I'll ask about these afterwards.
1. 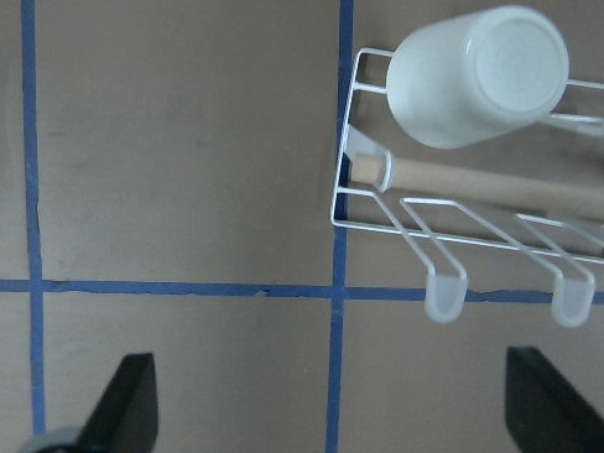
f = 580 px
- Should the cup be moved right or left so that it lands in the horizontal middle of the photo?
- Left
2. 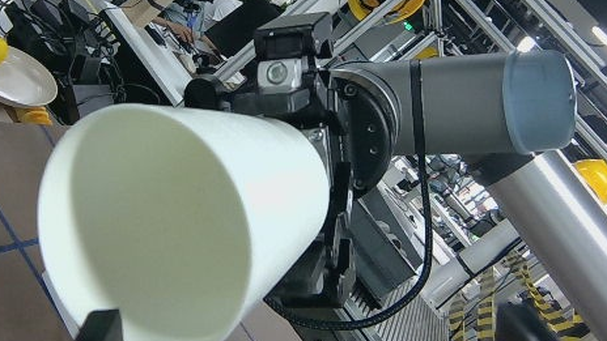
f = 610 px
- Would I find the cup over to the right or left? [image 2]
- Left
